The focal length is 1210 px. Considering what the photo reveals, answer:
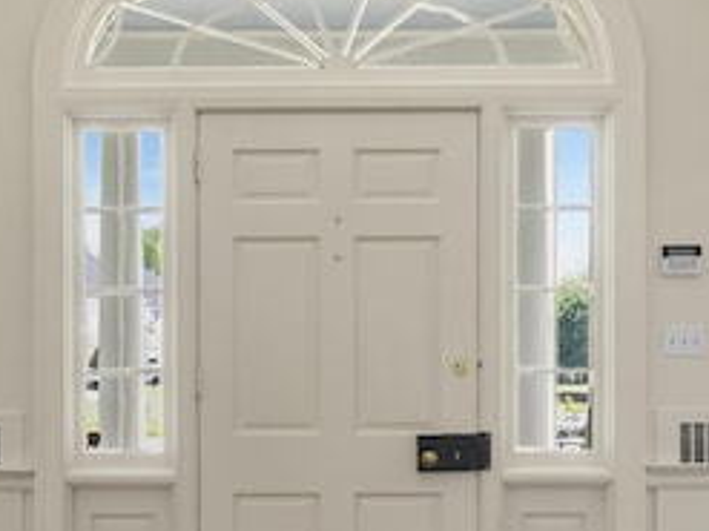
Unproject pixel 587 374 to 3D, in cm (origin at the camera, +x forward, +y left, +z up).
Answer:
(506, -98, -46)

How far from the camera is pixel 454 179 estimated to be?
5028 mm

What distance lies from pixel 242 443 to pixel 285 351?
0.42m

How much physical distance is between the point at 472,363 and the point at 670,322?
83cm

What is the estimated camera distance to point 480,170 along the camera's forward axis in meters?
5.02

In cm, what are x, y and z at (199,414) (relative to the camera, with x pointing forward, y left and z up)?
(494, 64, -62)

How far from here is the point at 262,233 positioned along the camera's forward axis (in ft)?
16.5

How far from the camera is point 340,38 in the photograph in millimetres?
5111

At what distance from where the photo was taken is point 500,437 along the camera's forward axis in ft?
16.1

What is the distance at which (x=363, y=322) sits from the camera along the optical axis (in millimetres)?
4994

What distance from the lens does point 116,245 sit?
511cm

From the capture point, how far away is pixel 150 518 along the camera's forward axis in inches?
194

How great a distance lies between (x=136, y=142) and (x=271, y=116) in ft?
1.93

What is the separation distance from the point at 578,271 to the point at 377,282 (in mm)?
858

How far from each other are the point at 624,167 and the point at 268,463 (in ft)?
6.23

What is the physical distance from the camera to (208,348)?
4.98m

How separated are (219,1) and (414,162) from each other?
1.06 m

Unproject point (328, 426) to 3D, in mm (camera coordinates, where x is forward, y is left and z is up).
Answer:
(4948, 106, -664)
